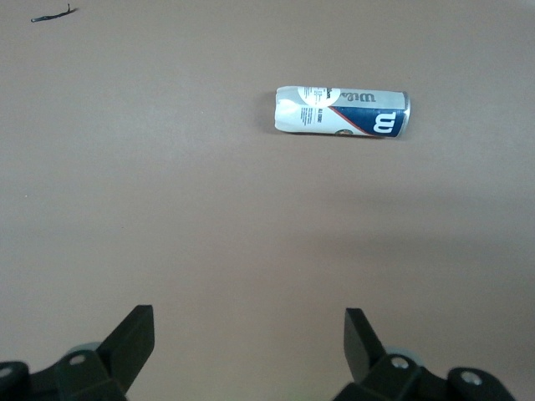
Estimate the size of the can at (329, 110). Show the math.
True size ≈ 21.1 cm
Opposite edges: (276, 108), (409, 115)
Apparent size = √((409 − 276)² + (115 − 108)²) = 133 px
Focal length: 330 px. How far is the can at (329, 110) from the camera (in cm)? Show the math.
Distance from the camera = focal length × true size ÷ apparent size = 330 × 21.1 ÷ 133 = 52.4 cm
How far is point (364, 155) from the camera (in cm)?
59.6
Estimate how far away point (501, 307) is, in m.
0.63
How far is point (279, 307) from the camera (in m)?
0.65
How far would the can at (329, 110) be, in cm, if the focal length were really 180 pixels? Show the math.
Distance from the camera = focal length × true size ÷ apparent size = 180 × 21.1 ÷ 133 = 28.6 cm
